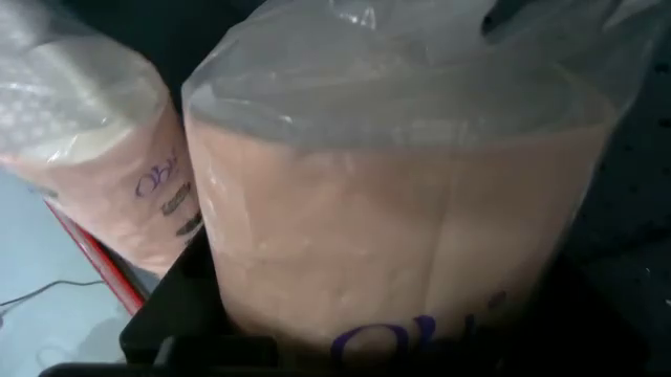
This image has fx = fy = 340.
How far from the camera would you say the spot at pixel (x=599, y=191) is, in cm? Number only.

26.5

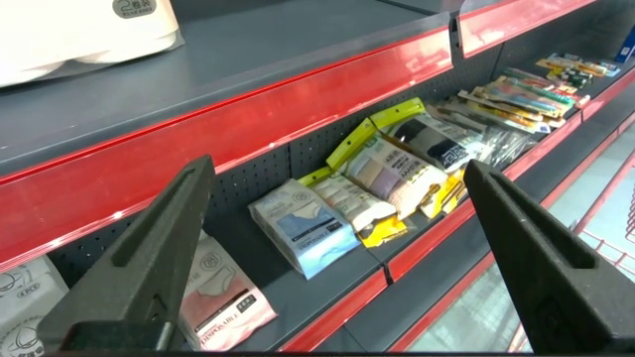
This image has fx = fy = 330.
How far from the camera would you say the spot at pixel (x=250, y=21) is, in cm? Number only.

30.7

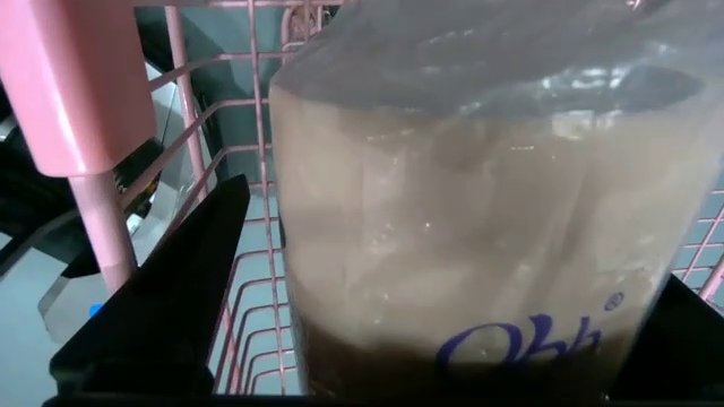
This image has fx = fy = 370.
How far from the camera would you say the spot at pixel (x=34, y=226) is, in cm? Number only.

59.3

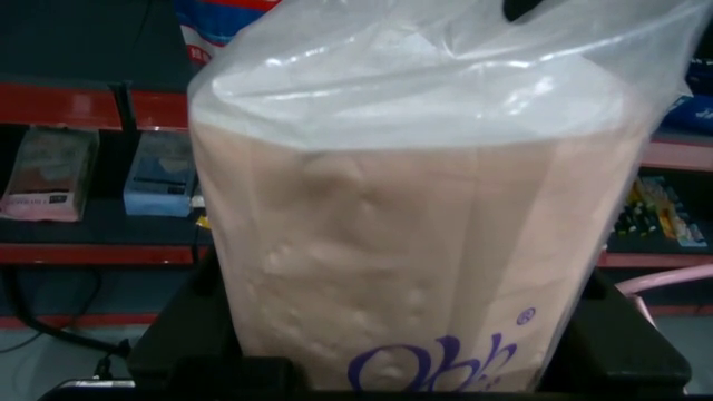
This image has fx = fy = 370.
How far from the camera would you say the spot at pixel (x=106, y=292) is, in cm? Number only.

98.2

